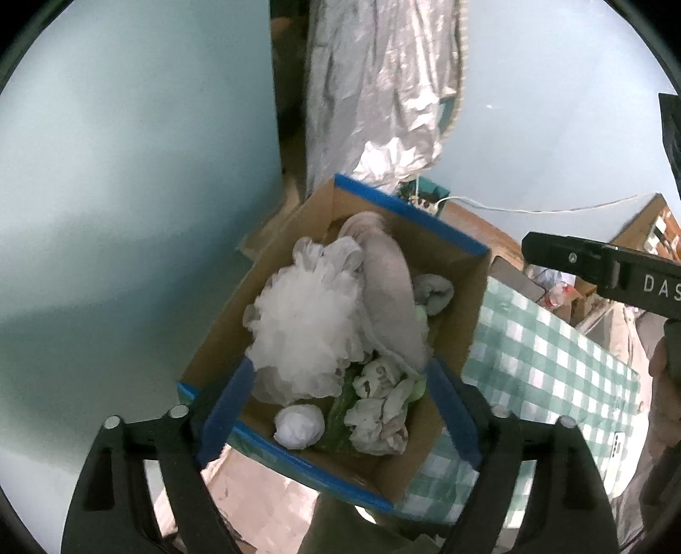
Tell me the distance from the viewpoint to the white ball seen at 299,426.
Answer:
209 millimetres
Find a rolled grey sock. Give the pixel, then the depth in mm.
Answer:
433,292, 329 millimetres
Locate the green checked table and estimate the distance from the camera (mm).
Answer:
544,353, 339 millimetres
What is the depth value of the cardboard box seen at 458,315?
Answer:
299 millimetres
